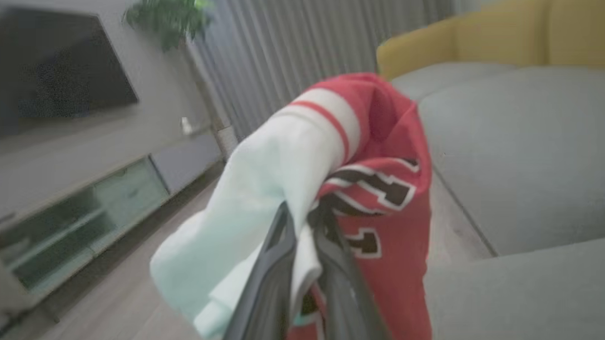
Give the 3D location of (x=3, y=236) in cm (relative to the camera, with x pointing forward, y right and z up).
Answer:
(114.8, -135.4, -29.9)

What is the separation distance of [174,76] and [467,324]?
3.282 meters

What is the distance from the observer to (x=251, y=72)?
3.601 metres

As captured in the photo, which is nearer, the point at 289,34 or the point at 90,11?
the point at 90,11

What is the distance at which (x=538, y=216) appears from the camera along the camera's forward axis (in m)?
0.452

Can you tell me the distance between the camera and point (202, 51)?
141.76 inches

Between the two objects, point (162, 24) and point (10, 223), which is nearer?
point (10, 223)

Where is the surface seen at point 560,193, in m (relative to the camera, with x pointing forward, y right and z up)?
(0.431, 0.426, -0.037)

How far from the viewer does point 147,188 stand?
1.833 metres

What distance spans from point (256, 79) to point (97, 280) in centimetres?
287.1

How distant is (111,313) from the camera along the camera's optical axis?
1108 mm

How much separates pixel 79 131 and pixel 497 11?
106.91 inches

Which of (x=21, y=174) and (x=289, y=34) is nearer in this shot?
(x=21, y=174)

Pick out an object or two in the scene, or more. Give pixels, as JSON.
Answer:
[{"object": "garment", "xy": [370, 158]}]

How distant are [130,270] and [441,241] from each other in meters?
1.526

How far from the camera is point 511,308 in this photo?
243 mm

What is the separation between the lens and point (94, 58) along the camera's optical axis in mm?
1983

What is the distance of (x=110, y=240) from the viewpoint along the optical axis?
1510mm
